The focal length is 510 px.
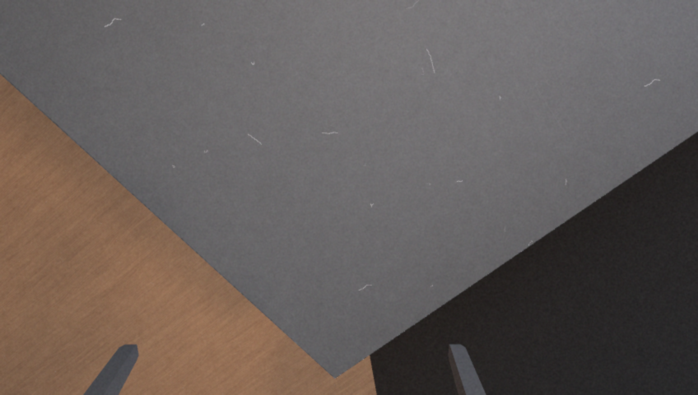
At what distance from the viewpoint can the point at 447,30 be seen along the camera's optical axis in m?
0.35

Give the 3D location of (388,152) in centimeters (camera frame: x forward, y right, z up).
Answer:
(37.8, 3.0, 3.3)

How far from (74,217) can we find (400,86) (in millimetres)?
1239

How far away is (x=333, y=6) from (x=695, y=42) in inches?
10.25

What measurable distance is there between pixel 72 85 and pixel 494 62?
28.8 cm

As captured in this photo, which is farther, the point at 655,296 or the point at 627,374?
the point at 655,296

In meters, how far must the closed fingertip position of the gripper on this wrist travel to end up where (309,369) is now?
1.55

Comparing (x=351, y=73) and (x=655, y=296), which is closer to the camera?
(x=351, y=73)

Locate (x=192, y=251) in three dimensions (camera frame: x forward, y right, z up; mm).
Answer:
(1401, -432, -148)

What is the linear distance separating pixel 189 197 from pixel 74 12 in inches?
5.55

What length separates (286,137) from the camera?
36.7cm

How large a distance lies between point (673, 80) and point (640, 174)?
7.14 inches

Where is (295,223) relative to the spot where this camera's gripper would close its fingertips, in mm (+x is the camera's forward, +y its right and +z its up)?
(258, -26, 21)

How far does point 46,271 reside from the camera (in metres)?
1.39

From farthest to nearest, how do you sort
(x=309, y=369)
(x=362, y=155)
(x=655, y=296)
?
1. (x=309, y=369)
2. (x=655, y=296)
3. (x=362, y=155)

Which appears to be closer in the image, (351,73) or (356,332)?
(351,73)

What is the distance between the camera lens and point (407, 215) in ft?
1.31

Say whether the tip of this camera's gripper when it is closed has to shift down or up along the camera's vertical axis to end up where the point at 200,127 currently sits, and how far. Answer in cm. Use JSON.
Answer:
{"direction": "up", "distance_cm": 9.1}

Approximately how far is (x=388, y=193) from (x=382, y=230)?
3.2 centimetres

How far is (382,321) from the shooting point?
17.29 inches

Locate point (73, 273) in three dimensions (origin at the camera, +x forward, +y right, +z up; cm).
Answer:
(139.7, -75.6, -20.9)

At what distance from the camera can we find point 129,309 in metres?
1.46

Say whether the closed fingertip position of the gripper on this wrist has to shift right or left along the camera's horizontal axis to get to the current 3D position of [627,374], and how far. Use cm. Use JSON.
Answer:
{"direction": "right", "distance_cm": 22.6}

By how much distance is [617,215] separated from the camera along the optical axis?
511 mm

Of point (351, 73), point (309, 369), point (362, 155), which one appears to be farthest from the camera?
point (309, 369)

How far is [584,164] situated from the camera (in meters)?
0.40

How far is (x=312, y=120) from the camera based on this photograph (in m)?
0.36
